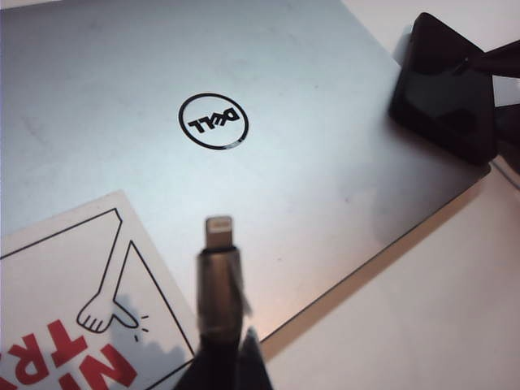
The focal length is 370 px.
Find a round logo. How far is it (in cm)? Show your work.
Location: (214, 121)
Endpoints: (179, 121), (247, 121)
Size in the image = 247 - 179 = 68 px
Actual size ≈ 4.0 cm
Depth = focal length * actual size / size in the image = 370 * 4.0 / 68 = 21.8 cm
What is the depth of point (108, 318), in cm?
15.1
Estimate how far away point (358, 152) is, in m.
0.23
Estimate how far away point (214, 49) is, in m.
0.24
